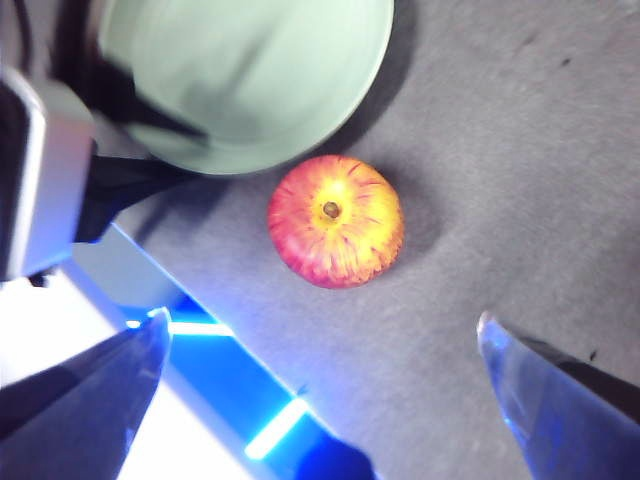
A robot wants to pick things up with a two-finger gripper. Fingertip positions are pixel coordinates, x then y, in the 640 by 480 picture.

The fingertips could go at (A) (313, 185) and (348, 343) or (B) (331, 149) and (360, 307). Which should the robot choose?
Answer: B

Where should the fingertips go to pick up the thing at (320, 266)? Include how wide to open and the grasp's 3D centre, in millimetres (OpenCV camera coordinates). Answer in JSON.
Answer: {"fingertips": [[295, 291], [390, 160]], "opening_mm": 89, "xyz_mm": [8, -6, 248]}

